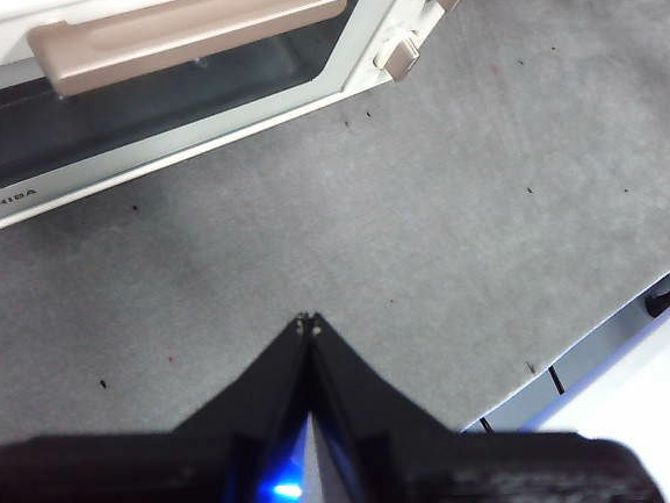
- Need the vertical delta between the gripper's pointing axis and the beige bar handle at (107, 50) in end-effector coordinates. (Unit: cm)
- Up by 6.3cm
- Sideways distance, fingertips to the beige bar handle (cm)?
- Left by 7.6cm
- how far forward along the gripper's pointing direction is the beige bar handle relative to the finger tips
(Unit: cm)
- 10.4cm
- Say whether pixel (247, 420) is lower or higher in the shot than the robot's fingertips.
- Lower
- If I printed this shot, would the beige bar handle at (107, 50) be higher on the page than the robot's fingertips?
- Yes
